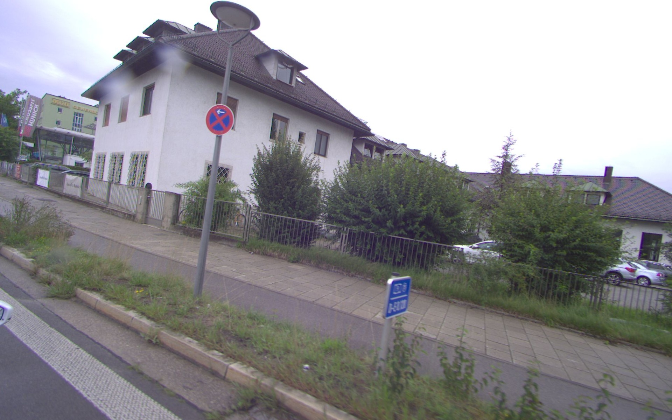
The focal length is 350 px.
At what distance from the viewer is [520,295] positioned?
28.8 feet

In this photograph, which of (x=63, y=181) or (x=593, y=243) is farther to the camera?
(x=63, y=181)

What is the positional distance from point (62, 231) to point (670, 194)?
41.7m

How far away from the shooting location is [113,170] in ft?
62.7

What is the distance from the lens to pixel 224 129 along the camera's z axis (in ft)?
15.5

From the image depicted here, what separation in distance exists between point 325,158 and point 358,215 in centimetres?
1130

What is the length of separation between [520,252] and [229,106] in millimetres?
7701

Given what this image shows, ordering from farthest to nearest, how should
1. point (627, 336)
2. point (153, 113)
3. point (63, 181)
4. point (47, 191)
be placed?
1. point (47, 191)
2. point (63, 181)
3. point (153, 113)
4. point (627, 336)

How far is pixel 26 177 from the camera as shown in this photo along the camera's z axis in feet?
77.0

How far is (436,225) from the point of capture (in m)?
9.13

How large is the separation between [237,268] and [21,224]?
13.7 feet

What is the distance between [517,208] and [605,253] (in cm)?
216

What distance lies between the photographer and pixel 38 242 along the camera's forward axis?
661 cm

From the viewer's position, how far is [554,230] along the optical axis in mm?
8464

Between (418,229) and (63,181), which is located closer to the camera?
(418,229)

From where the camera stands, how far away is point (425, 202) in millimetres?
9146

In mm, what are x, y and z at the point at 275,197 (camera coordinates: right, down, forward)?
(-1832, -635, 10200)

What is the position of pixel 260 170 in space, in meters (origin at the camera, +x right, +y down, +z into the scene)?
(-2.31, -1.41, 10.36)

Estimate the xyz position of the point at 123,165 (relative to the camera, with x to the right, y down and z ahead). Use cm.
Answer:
(-1114, -272, 1796)

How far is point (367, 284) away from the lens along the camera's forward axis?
8.06m

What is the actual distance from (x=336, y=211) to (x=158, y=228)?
20.2ft

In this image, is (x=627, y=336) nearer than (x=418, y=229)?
Yes

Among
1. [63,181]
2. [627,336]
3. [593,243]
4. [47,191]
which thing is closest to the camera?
[627,336]
